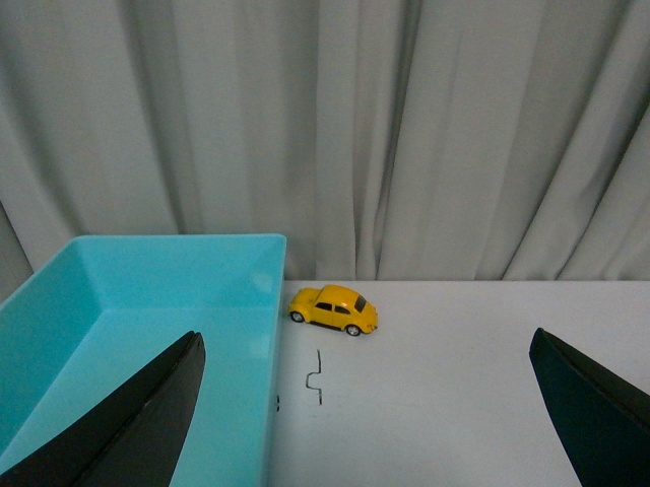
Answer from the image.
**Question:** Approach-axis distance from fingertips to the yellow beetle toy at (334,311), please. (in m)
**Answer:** about 0.287 meters

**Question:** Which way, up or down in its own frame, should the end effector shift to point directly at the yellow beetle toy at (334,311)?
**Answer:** down

